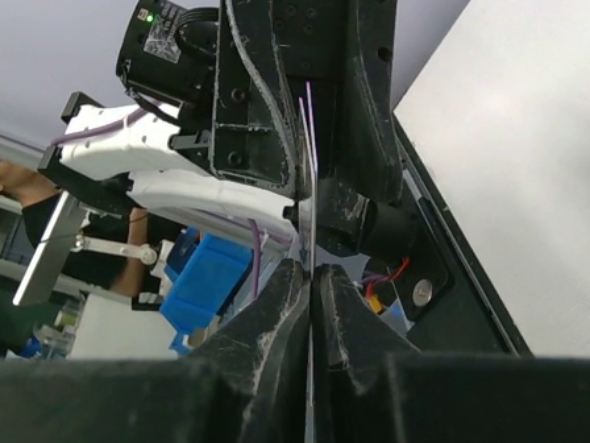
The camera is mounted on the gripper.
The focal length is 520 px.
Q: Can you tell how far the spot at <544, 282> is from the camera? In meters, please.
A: 0.405
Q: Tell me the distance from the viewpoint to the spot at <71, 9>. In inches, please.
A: 25.9
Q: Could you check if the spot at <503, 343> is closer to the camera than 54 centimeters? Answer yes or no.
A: Yes
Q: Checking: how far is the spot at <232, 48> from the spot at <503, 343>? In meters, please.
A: 0.329
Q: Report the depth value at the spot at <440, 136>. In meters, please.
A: 0.610
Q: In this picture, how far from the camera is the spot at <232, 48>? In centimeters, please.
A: 23.2
